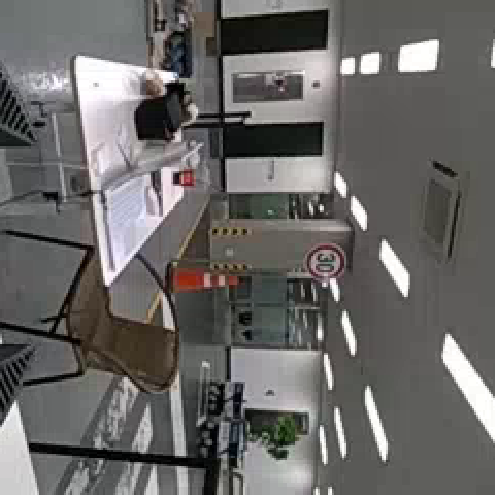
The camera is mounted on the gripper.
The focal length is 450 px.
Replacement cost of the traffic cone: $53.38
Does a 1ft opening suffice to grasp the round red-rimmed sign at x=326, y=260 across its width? no
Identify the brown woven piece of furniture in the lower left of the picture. A wicker armchair
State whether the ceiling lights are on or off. The ceiling lights are on.
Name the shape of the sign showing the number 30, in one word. Circle
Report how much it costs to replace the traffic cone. Replacing the traffic cone costs $53.38.
